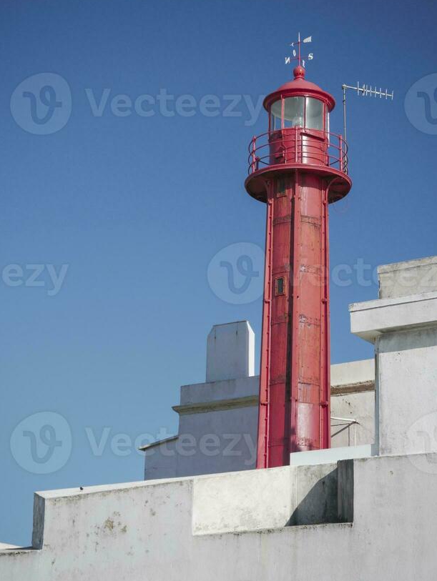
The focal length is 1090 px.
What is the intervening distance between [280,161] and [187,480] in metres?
9.36

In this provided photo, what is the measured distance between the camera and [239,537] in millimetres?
13845

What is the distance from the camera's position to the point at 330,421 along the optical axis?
68.2ft

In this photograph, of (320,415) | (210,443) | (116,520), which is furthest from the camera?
(210,443)

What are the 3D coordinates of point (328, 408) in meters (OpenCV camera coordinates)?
(2.10, 2.25, 20.75)

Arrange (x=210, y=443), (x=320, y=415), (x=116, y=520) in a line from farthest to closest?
(x=210, y=443) > (x=320, y=415) > (x=116, y=520)

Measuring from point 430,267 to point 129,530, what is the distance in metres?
6.15

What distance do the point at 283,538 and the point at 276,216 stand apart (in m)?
9.55

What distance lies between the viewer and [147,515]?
569 inches

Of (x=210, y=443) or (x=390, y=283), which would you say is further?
(x=210, y=443)

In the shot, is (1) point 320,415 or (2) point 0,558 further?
(1) point 320,415

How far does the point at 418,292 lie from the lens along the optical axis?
55.0 feet

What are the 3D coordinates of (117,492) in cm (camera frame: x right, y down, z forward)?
(-136, 273, 1468)

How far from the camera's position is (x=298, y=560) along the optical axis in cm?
1338

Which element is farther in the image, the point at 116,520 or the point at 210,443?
the point at 210,443

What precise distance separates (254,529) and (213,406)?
11.9 meters

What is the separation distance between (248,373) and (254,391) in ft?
3.00

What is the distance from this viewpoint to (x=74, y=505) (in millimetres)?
14940

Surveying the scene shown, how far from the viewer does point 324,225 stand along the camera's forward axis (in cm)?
2190

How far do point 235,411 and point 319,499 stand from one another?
450 inches

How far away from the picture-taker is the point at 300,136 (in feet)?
72.2

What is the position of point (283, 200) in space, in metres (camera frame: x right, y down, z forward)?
(1.31, -1.81, 21.85)

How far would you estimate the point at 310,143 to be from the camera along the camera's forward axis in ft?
72.4
